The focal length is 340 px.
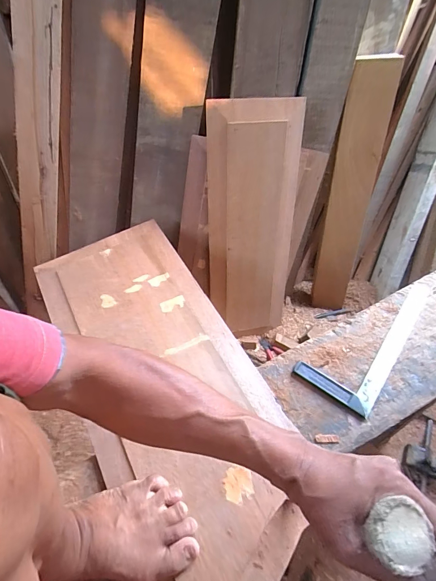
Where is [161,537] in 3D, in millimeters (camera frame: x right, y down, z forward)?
(-70, 303, 417)

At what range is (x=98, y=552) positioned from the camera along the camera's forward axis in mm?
383

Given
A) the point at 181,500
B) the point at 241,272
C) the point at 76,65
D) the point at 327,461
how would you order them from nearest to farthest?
the point at 327,461 < the point at 181,500 < the point at 76,65 < the point at 241,272

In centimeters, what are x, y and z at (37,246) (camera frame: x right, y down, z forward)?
(-42.4, -10.3, 79.7)

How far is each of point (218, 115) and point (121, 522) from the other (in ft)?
2.29

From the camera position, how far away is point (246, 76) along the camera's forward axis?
2.349ft

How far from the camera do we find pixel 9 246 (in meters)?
0.81

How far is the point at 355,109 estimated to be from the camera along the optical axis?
2.654 ft

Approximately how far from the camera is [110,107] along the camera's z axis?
2.216 ft

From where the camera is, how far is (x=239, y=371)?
56.7cm

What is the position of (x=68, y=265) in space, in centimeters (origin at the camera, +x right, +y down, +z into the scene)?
(-31.1, -5.2, 70.4)

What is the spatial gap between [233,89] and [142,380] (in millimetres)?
672

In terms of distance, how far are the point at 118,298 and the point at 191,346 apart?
0.18 meters

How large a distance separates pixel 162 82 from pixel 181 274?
0.38 m

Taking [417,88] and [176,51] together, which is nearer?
[176,51]

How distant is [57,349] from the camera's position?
27.8cm

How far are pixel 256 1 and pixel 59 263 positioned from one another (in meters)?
0.65

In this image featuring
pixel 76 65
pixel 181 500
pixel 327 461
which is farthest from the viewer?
pixel 76 65

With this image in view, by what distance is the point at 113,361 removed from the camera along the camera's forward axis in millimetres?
315

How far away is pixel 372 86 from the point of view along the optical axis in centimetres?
77.4

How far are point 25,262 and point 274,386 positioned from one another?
65.2 cm

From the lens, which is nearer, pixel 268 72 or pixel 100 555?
pixel 100 555

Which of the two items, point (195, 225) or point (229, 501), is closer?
point (229, 501)
